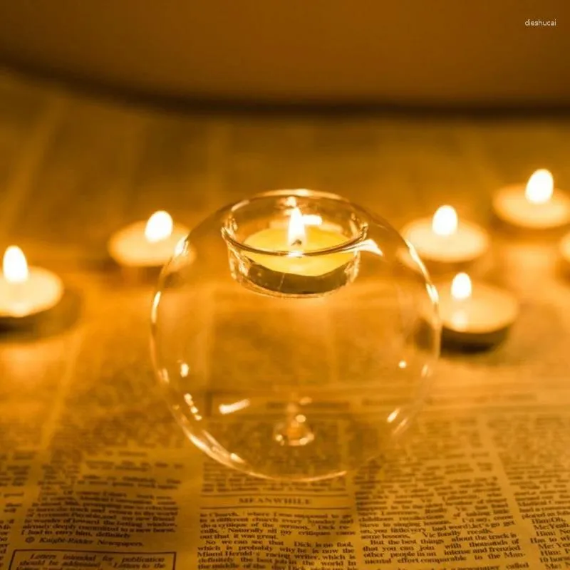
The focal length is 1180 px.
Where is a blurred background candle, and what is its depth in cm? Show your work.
Location: (447, 238)
Edges: (402, 231), (488, 244)
Apparent span = √((488 - 402)² + (244 - 231)²) = 87 px
True span ≈ 3.6 cm
Distance = focal length × true span / apparent span = 1180 × 3.6 / 87 = 48.8 cm
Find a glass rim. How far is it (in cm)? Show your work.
Location: (298, 254)
Edges: (223, 226), (367, 226)
Apparent span = 367 - 223 = 144 px
True span ≈ 4.1 cm
Distance = focal length × true span / apparent span = 1180 × 4.1 / 144 = 33.6 cm
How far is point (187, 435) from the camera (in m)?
0.376
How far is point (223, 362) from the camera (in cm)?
41.8
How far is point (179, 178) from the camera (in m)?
0.564
